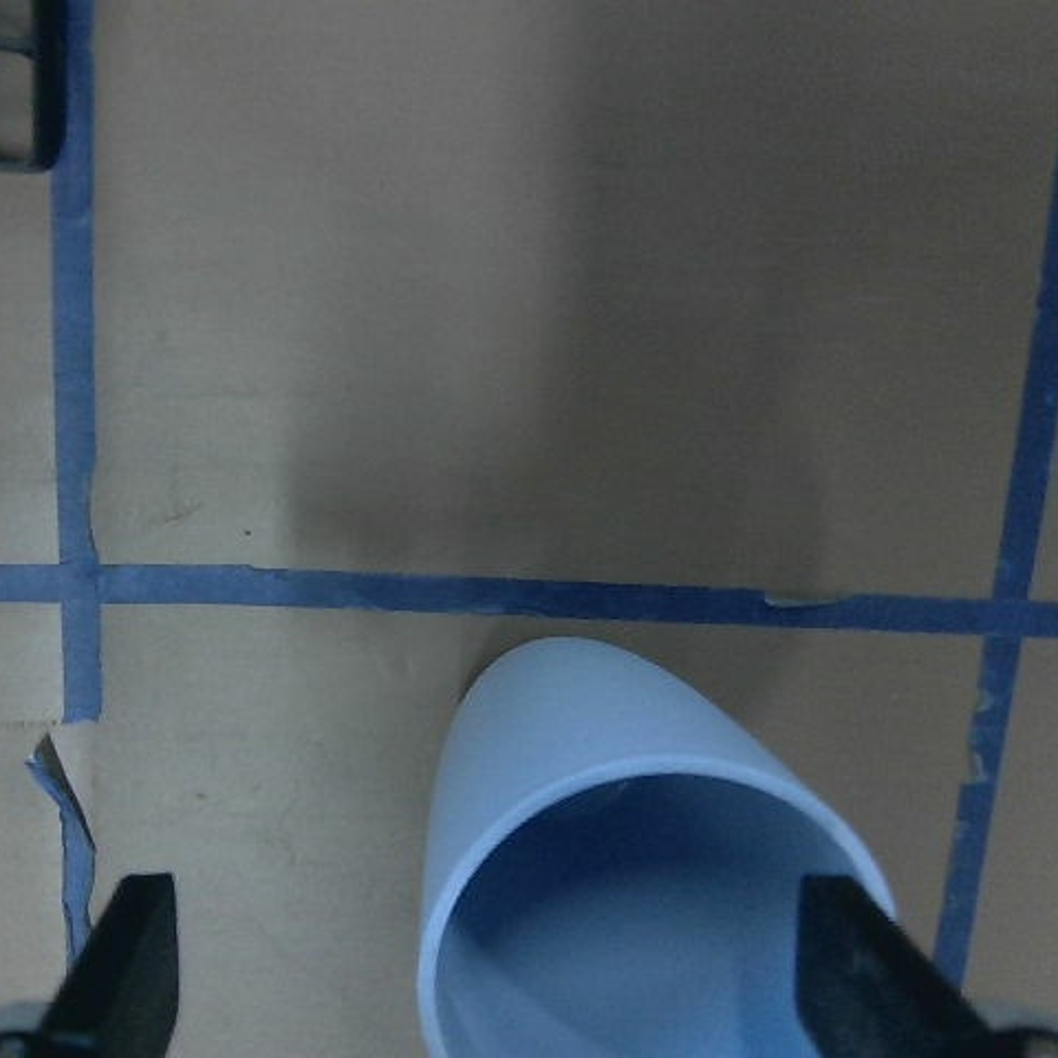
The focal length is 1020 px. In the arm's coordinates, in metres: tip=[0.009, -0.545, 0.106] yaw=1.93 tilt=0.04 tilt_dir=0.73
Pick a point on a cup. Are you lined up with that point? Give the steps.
Cup: pixel (538, 931)
Where the gripper would land: (477, 885)
Offset right in the image: about 0.020 m
Offset up in the image: about -0.047 m
Image right, in the arm's axes = (cos(yaw), sin(yaw)) = (cos(1.93), sin(1.93)) = (-0.352, 0.936)
Image up, in the arm's axes = (-sin(yaw), cos(yaw)) = (-0.936, -0.352)
Move = offset right * image right + offset up * image up = 0.020 * (-0.352, 0.936) + (-0.047) * (-0.936, -0.352) = (0.037, 0.035) m
Goal = tip + move = (0.009, -0.545) + (0.037, 0.035) = (0.046, -0.510) m
Length of the move = sqrt(0.037^2 + 0.035^2) = 0.051 m
Lined up (within 0.02 m)? 0.051 >= 0.02, so no
